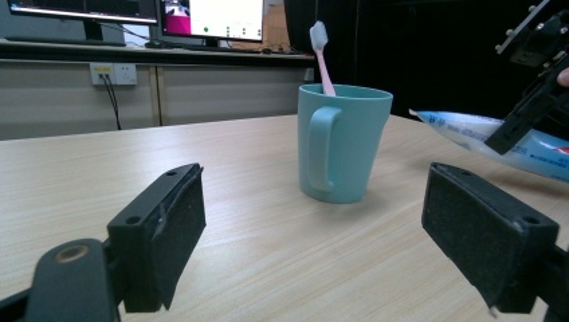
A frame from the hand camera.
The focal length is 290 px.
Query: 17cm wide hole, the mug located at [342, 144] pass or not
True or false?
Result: true
